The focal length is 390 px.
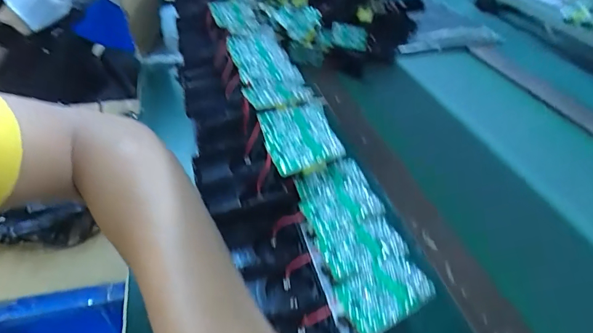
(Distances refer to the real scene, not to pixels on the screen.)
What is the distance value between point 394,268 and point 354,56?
20.25 inches

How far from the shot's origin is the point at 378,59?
78.0 centimetres

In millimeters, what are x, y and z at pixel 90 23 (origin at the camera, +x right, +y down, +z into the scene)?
(-467, -324, 888)

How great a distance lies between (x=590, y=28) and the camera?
76.7cm

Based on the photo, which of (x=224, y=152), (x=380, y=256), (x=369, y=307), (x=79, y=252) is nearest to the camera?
(x=369, y=307)

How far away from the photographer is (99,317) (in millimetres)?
408

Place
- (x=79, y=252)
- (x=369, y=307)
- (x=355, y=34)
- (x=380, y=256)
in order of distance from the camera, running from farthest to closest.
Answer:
1. (x=355, y=34)
2. (x=79, y=252)
3. (x=380, y=256)
4. (x=369, y=307)

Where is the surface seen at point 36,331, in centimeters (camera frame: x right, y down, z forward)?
(-27.5, 17.4, 39.9)

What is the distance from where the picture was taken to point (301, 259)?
291 millimetres

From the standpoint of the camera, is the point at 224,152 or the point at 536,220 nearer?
the point at 224,152

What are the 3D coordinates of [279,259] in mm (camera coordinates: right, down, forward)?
(-14, 75, 312)

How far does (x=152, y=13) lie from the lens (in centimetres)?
78.9

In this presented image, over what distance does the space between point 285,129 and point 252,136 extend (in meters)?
0.03

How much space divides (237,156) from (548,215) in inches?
15.85

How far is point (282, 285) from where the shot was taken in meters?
0.30

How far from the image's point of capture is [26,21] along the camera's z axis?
71.2 cm

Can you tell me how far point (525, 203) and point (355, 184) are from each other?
312 millimetres

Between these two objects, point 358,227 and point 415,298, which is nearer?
point 415,298

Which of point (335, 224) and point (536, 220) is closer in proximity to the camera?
point (335, 224)

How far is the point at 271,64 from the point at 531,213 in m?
0.39

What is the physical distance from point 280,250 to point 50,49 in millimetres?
784

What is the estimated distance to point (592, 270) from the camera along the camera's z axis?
18.15 inches

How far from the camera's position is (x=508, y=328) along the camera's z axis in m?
0.34
